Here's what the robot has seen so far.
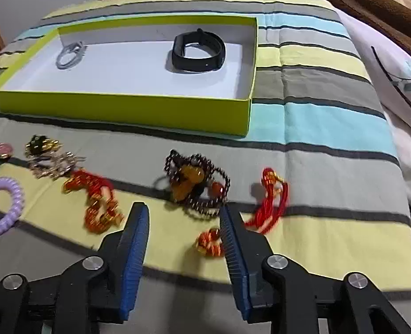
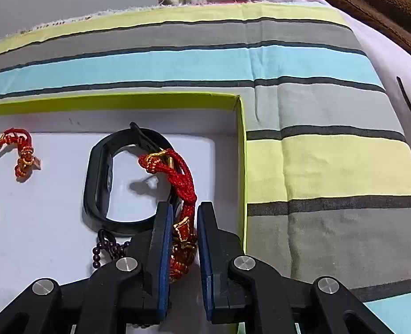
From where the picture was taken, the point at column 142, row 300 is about 67 millimetres away.
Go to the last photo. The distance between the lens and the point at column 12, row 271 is 129 millimetres.
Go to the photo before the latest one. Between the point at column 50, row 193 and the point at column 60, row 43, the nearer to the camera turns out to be the point at column 50, row 193.
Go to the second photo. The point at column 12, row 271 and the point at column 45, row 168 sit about 78 millimetres from each other.
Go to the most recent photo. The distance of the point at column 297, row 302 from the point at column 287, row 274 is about 61 millimetres.
